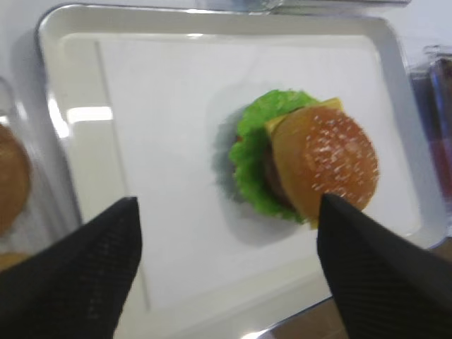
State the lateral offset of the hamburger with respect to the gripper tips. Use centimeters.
6.0 cm right.
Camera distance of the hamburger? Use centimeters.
23.8 cm.
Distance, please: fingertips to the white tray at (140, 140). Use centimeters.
15.5 cm.
